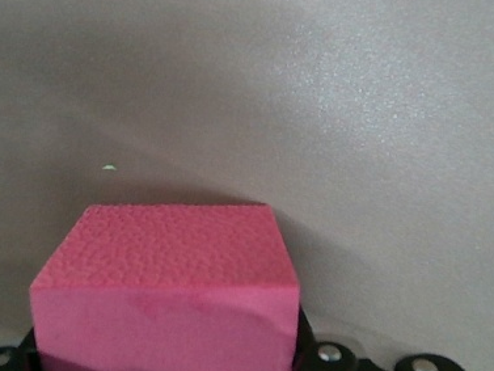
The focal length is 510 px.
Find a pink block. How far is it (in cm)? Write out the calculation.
Location: (165, 306)
Endpoints: (33, 317), (296, 317)
Apparent size = 296 - 33 = 263 px
True size ≈ 5.9 cm
Distance from the camera = focal length · true size / apparent size = 510 · 5.9 / 263 = 11.4 cm
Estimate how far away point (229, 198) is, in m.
0.166
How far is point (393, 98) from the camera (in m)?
0.160
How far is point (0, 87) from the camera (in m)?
0.162
